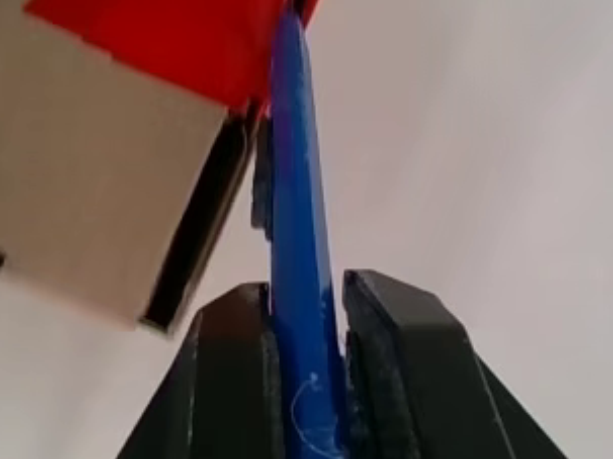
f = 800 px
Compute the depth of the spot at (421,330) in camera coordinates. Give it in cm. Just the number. 7.5
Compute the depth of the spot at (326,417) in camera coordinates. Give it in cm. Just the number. 7.2
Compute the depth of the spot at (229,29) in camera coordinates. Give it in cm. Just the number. 12.7
